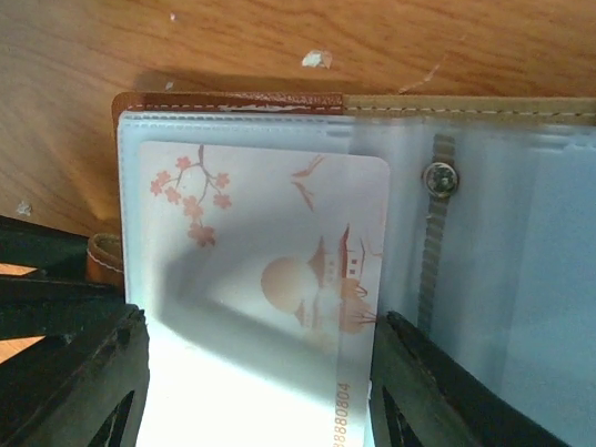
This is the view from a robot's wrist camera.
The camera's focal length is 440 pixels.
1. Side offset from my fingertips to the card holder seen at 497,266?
right by 4.5 cm
